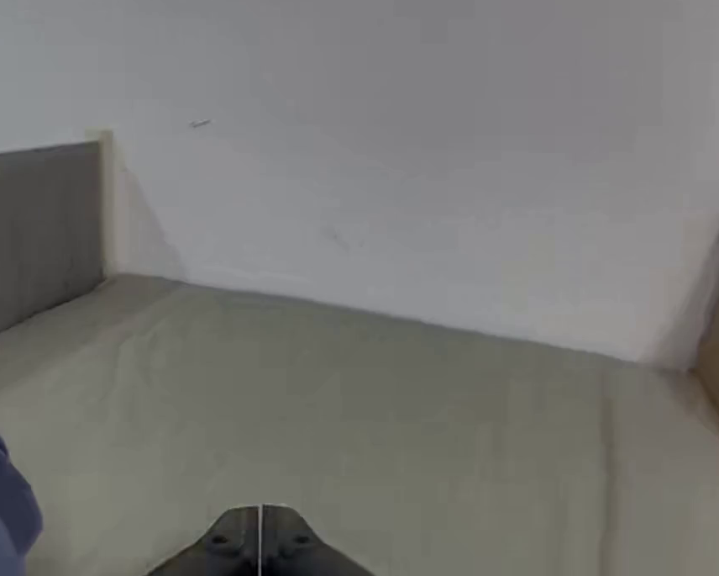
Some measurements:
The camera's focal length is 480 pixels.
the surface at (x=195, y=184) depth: 1.08 m.
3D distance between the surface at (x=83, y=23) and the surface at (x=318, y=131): 0.72 m.
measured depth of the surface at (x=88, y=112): 1.07 m.
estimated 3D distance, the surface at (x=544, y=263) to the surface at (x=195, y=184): 0.82 m.
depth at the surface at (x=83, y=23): 0.99 m.
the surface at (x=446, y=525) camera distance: 0.50 m.
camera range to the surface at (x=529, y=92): 0.90 m.
